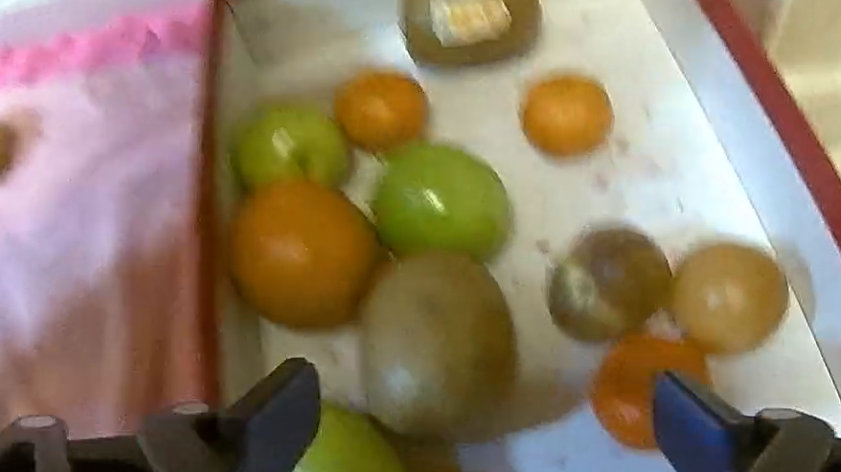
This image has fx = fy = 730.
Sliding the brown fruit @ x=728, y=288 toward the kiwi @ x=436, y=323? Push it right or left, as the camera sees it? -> left
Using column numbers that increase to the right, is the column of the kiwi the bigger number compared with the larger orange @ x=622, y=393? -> no
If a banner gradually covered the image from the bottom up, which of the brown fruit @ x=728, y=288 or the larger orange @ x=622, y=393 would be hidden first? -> the larger orange
